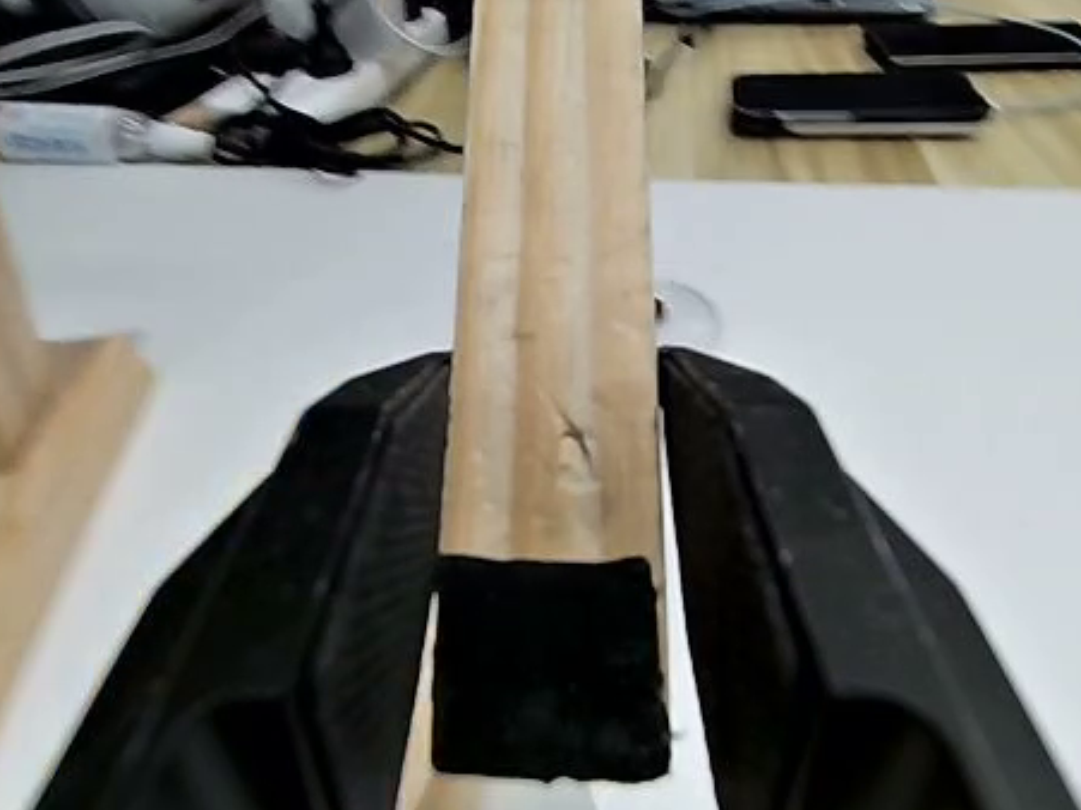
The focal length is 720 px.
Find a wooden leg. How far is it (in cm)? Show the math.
Pixel: (552, 185)
Endpoints: (459, 297), (653, 297)
Size in pixels = 653 − 459 = 194 px
True size ≈ 2.9 cm
Distance from the camera = focal length × true size ÷ size in pixels = 720 × 2.9 ÷ 194 = 10.8 cm
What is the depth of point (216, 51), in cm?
58.1
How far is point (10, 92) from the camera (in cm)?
51.8
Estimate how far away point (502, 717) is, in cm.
8.7
